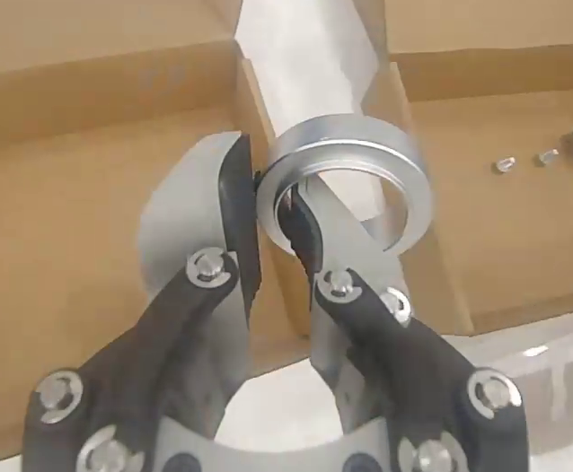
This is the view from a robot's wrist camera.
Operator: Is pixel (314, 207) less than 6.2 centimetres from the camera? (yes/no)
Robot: no
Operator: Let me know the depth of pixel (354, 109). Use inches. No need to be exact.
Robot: 15
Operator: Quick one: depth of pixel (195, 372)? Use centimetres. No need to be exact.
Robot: 8
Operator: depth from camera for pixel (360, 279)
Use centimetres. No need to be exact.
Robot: 10
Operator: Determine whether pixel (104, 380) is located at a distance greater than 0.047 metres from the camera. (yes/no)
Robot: yes
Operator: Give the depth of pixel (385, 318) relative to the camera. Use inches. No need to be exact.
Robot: 3
